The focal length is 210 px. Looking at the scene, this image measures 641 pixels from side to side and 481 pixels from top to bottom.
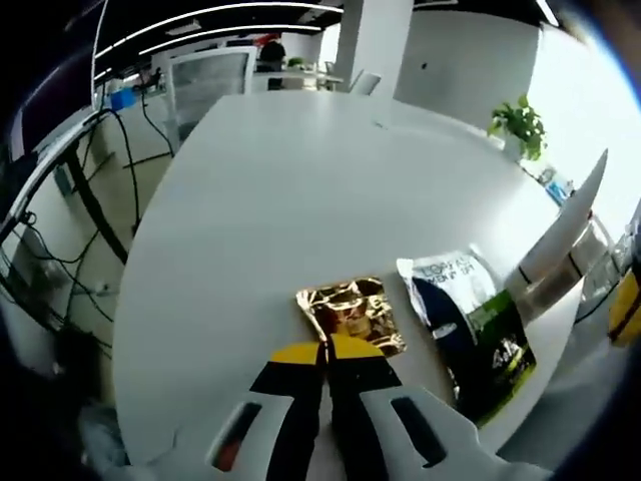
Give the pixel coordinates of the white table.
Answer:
(270, 180)

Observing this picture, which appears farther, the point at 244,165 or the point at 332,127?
the point at 332,127

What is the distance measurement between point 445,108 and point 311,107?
2.897 m

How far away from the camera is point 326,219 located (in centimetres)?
19.8

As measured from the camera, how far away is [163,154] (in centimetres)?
180.4

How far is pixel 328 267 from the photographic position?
6.38 inches

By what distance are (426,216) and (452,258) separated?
60 millimetres

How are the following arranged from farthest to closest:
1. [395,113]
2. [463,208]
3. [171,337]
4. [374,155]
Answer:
[395,113], [374,155], [463,208], [171,337]

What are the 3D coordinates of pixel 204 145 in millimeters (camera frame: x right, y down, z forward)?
(-207, -163, 300)

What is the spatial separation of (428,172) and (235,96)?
0.796 meters

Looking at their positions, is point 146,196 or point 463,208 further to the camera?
point 146,196

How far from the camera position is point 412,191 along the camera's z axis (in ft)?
0.832

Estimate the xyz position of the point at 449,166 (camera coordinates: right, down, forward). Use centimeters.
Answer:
(24.4, -14.3, 34.7)

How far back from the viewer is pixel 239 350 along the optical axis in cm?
11.1

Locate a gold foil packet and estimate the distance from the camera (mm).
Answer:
(348, 314), 132 mm

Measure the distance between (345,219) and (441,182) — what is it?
0.198 m

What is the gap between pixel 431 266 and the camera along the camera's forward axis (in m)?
0.171

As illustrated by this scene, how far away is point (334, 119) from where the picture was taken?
0.445m

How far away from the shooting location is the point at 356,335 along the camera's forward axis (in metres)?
0.122
